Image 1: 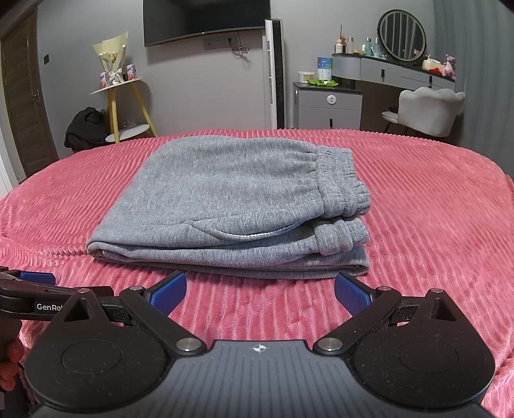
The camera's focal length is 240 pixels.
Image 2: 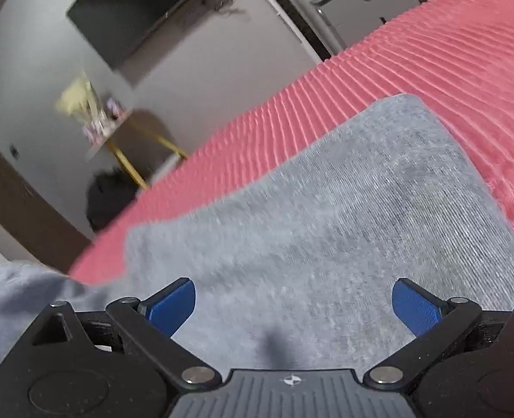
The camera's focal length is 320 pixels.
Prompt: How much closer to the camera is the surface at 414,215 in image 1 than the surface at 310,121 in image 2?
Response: 9.5 centimetres

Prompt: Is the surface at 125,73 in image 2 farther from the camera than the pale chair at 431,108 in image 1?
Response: Yep

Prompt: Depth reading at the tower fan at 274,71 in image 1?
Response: About 131.9 centimetres

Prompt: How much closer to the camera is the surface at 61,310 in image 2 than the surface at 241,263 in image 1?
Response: 13.4 centimetres

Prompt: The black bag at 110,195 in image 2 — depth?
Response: About 185.7 centimetres

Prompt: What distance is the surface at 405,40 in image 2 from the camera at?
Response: About 36.9 centimetres

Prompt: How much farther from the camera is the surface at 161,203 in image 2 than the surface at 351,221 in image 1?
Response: 37.7 centimetres

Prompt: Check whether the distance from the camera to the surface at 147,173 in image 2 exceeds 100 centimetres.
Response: Yep

